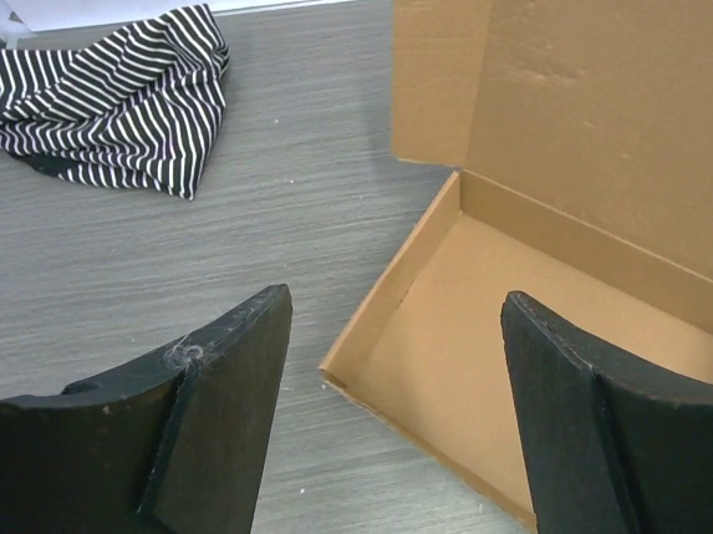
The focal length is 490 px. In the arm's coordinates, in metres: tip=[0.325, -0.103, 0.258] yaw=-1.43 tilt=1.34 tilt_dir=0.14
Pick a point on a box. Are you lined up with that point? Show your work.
Box: pixel (604, 80)
Going straight down, the gripper lands at: (390, 401)
Error right in the image ~ 0.109 m
Error up in the image ~ 0.136 m
Image right, in the arm's axes = (cos(yaw), sin(yaw)) = (cos(-1.43), sin(-1.43)) = (0.140, -0.990)
Image up, in the arm's axes = (-sin(yaw), cos(yaw)) = (0.990, 0.140)
Move = error right * image right + error up * image up = 0.109 * (0.140, -0.990) + 0.136 * (0.990, 0.140) = (0.150, -0.089) m
Target = tip + move = (0.325, -0.103) + (0.150, -0.089) = (0.475, -0.192) m
Length of the move = sqrt(0.150**2 + (-0.089)**2) = 0.174 m
Lined up (within 0.02 m)? 0.174 >= 0.02, so no
